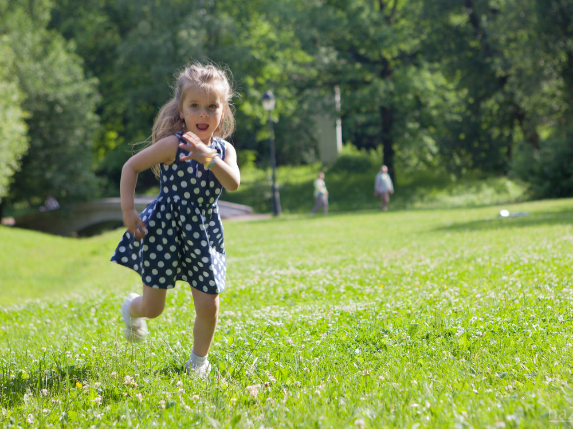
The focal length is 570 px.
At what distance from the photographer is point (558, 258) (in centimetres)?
815

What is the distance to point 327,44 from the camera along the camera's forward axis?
1587 inches

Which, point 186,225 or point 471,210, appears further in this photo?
point 471,210

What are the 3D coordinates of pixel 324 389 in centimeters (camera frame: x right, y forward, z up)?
(24, 357, -111)

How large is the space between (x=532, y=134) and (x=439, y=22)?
9350 millimetres

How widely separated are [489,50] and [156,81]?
21.6 meters

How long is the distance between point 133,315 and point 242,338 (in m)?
0.98

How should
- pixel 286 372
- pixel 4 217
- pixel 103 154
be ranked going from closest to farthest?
pixel 286 372 < pixel 4 217 < pixel 103 154

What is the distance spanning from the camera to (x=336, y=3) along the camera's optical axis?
4049 cm

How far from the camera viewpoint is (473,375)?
11.8ft

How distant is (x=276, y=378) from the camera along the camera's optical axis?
3.91 m

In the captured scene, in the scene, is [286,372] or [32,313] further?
[32,313]

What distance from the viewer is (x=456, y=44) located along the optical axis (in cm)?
3593

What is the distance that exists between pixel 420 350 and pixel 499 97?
34009 mm

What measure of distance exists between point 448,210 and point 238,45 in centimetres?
2134

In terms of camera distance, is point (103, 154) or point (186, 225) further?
point (103, 154)

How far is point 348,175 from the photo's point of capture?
43351 millimetres

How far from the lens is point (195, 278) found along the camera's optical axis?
421cm

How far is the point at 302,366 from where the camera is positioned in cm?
412

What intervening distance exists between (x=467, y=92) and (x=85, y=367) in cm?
3592

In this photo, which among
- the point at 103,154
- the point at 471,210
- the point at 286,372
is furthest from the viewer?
the point at 103,154

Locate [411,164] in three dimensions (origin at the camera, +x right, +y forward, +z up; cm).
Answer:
(910, 4104, 366)

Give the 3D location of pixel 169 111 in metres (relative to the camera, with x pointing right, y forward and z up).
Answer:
(-0.92, 4.48, 0.81)
